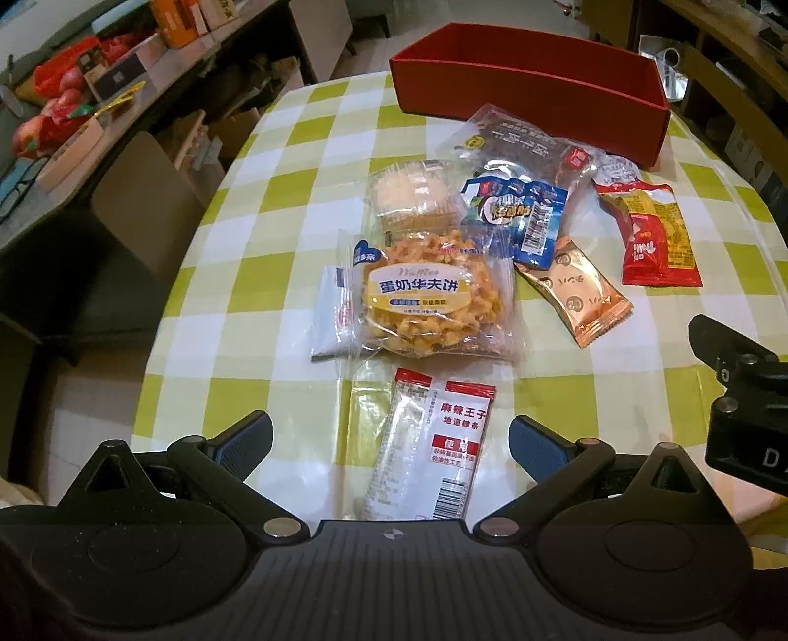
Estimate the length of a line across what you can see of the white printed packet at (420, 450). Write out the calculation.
Real size ≈ 5.8 cm
Endpoints: (381, 441), (476, 464)
Apparent size = √((476 - 381)² + (464 - 441)²) = 98 px
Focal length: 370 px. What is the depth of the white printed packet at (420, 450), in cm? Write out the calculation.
Distance = focal length · real size / apparent size = 370 · 5.8 / 98 = 21.9 cm
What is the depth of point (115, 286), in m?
0.358
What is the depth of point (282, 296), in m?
0.283
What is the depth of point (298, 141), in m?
0.385
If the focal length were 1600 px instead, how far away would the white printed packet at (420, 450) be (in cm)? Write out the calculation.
Distance = focal length · real size / apparent size = 1600 · 5.8 / 98 = 94.7 cm
